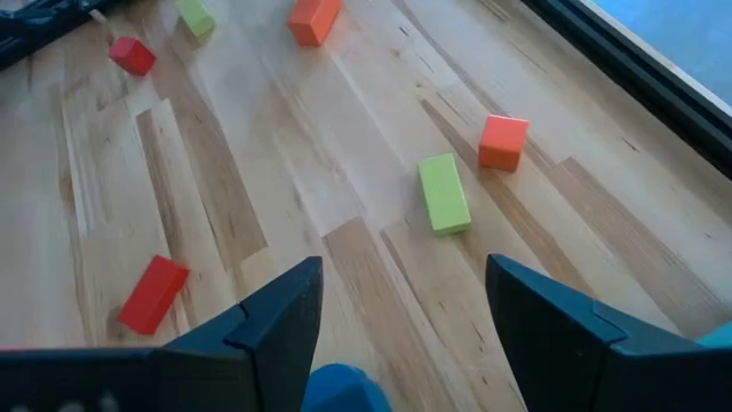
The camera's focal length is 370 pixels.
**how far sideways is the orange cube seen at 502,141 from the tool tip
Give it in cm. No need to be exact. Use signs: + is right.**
8

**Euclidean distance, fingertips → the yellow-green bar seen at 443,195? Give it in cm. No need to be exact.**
19

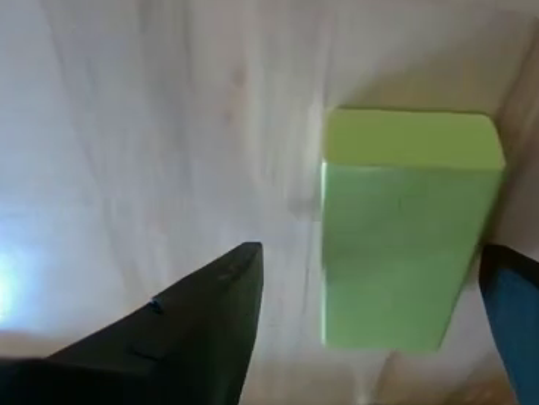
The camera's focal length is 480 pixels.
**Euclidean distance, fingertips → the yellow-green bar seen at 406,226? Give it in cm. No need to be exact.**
3

